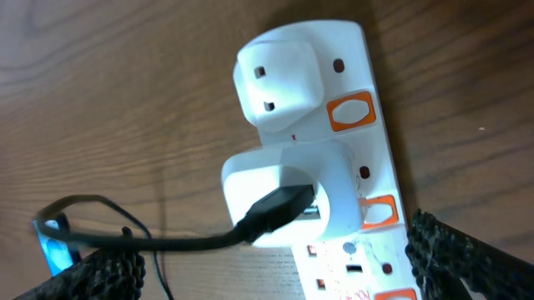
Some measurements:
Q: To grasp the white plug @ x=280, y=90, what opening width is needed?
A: 4.5 cm
